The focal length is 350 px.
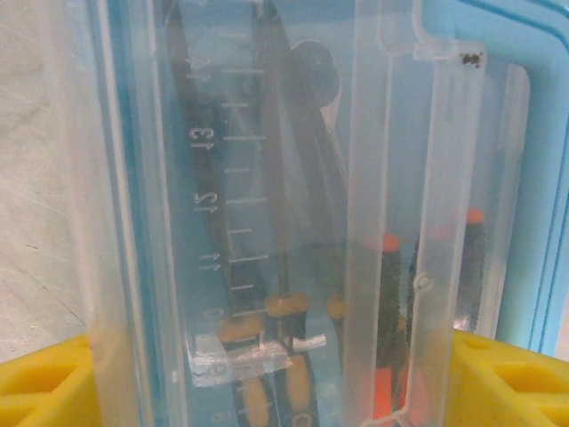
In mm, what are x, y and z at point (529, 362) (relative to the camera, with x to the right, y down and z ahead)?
(51, 30, 70)

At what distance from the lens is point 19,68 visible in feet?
0.446

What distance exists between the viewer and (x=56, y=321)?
0.162m

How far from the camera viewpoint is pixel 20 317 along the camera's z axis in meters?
0.156

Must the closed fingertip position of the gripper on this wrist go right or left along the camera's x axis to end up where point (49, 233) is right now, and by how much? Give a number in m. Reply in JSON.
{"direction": "left", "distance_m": 0.102}

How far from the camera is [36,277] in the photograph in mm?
155

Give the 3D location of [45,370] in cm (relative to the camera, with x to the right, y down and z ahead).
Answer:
(-4.8, 3.2, 7.0)

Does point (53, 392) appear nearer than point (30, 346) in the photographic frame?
Yes

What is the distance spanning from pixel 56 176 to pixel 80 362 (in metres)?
0.106

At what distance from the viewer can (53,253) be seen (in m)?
0.155

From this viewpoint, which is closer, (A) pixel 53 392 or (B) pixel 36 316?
(A) pixel 53 392

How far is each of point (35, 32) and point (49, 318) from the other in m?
0.122

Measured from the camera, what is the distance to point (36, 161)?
5.70 inches

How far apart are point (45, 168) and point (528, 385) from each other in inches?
6.95

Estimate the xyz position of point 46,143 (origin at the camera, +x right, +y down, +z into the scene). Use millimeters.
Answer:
(-97, -30, 145)

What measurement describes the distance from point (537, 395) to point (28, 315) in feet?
0.613

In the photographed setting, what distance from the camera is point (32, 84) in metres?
0.138

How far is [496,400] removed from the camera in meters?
0.062

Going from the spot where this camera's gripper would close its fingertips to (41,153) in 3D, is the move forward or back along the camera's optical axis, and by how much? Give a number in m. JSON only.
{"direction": "forward", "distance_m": 0.052}

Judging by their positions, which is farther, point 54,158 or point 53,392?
point 54,158

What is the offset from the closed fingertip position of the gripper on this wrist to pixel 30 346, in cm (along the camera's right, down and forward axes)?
(-11.6, 2.6, 6.8)

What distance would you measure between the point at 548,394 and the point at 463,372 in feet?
0.046

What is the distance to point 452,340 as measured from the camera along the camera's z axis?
79 millimetres

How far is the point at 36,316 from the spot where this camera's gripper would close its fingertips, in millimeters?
130

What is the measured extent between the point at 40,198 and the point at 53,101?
0.041 meters
